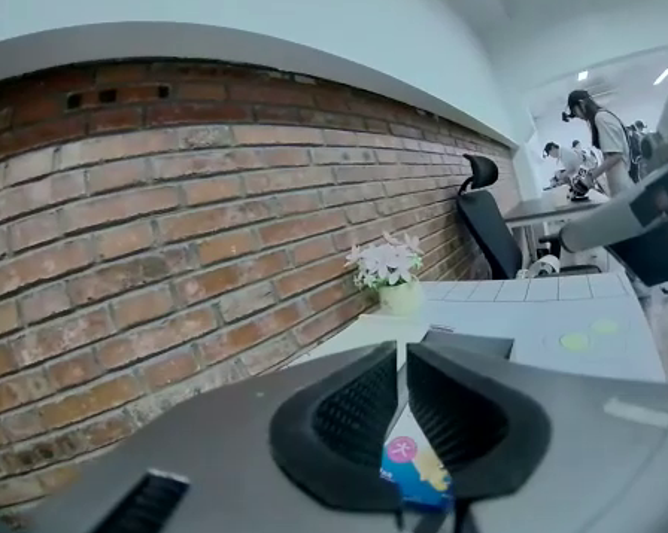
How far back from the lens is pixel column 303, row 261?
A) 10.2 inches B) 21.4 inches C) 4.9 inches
B

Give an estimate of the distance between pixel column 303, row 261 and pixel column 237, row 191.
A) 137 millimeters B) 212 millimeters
B

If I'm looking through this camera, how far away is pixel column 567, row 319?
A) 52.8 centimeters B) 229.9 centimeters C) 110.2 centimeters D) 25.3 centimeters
D

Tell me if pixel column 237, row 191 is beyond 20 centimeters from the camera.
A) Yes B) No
A

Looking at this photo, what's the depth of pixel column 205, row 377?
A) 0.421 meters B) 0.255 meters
A

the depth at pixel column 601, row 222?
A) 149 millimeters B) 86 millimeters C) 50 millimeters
B

